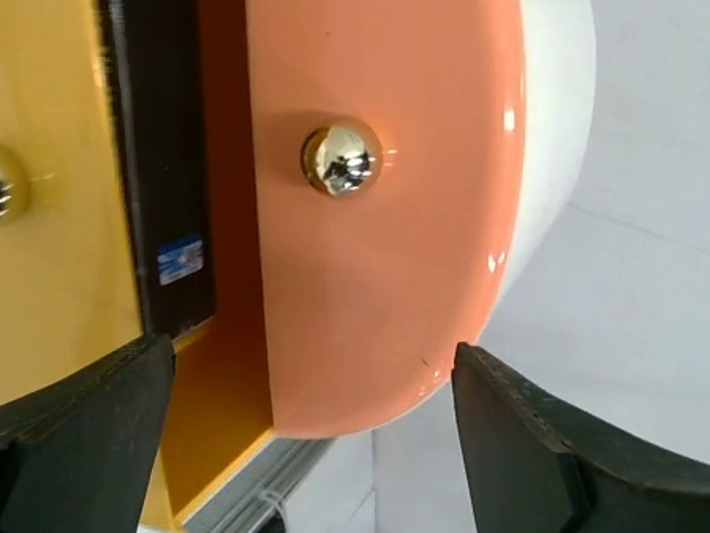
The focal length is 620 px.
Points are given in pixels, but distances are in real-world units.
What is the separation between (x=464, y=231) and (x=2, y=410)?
0.123m

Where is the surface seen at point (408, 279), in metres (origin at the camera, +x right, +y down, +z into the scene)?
(0.016, 0.004, 0.187)

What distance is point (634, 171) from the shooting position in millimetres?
524

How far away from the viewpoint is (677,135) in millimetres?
501

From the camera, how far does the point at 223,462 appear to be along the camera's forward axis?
0.679 ft

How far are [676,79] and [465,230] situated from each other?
405mm

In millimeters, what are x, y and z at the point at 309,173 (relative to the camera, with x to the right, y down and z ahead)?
(-13, -27, 180)

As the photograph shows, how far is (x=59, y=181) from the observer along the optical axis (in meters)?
0.150

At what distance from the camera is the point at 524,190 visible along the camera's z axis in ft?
0.596

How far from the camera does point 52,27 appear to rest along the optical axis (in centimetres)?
13.5

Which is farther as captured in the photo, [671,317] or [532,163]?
[671,317]

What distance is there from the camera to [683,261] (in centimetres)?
52.7

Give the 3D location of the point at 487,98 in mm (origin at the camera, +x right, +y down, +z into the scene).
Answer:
(34, -43, 163)

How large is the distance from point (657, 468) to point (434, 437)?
0.665 m

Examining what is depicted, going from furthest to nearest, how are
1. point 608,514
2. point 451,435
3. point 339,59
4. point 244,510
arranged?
1. point 451,435
2. point 244,510
3. point 339,59
4. point 608,514

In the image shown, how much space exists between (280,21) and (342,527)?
65.7cm

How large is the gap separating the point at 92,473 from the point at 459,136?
12.0 cm

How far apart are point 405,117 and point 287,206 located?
0.047 m

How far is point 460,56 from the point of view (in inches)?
6.36

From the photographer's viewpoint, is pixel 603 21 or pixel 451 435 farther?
pixel 451 435

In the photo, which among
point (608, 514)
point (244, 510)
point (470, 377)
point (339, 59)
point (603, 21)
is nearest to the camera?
point (608, 514)

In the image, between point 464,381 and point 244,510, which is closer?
point 464,381

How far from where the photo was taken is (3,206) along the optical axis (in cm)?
15.0
